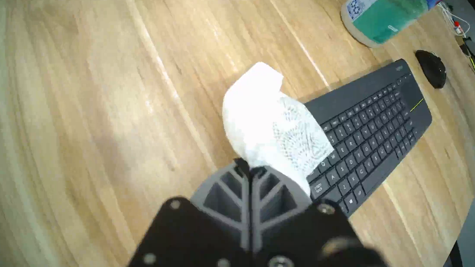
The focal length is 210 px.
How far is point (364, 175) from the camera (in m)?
0.245
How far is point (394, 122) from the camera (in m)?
0.301
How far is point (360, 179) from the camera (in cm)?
24.0
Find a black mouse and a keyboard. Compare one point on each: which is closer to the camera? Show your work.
Black mouse: pixel (432, 67), depth ≈ 42.9 cm
Keyboard: pixel (372, 119), depth ≈ 28.5 cm
Comparison: 28.5 < 42.9
Closer to the camera: keyboard
